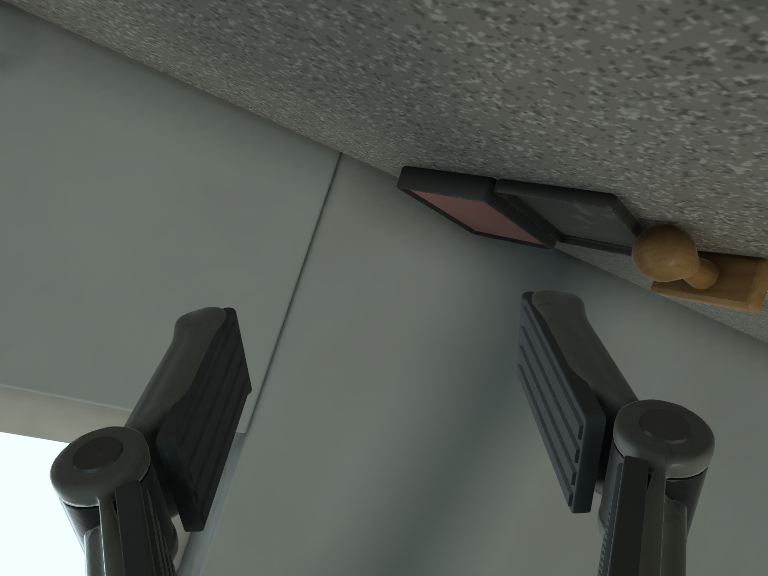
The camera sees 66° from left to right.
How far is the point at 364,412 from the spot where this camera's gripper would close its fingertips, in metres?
0.327

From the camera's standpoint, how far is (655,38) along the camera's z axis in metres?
0.158

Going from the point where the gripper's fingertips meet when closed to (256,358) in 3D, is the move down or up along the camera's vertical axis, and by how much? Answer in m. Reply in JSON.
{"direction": "down", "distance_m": 0.031}

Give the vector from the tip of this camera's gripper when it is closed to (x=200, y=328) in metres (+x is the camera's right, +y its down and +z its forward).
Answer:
(-0.039, -0.009, -0.007)

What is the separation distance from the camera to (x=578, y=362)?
0.112m

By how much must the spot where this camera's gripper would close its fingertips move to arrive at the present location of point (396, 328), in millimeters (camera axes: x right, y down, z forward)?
(10, 13, 320)

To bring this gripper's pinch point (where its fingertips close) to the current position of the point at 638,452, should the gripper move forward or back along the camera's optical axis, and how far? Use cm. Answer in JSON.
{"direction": "back", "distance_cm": 4.3}

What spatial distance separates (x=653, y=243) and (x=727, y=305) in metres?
0.066

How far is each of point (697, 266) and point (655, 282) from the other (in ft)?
0.149

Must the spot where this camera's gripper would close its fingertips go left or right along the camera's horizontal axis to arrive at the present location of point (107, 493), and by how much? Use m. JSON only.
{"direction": "left", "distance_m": 0.042}

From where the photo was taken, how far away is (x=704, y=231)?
0.316 meters

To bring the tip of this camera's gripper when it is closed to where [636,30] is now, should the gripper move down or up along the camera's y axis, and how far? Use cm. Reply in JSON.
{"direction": "up", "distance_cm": 8.7}

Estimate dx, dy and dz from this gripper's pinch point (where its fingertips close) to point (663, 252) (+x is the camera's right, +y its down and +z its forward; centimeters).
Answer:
(14.8, -3.7, 17.6)

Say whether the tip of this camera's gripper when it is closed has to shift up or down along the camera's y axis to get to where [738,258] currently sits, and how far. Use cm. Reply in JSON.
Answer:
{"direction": "up", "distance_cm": 3.5}

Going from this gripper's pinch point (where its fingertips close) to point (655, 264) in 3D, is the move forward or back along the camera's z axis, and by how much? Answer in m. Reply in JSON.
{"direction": "forward", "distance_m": 0.179}

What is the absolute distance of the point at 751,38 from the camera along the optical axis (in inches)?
5.72

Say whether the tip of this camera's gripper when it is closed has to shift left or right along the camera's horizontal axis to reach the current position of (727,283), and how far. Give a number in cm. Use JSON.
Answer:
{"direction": "right", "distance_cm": 19.6}

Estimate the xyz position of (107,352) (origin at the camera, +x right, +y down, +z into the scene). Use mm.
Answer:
(-174, 41, 371)

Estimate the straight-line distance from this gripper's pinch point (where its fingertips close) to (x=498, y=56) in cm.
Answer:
12.1
